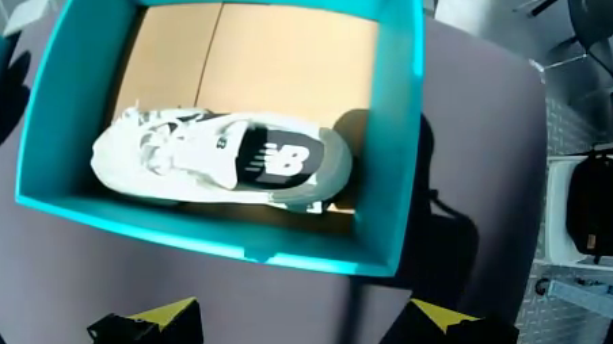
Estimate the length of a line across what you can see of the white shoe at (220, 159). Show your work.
Actual size ≈ 7.5 cm
Edges: (218, 204), (223, 114)
Size in pixels = √((223 − 218)² + (204 − 114)²) = 90 px
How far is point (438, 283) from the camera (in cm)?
33.8
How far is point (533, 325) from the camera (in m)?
1.149
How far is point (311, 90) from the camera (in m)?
0.321
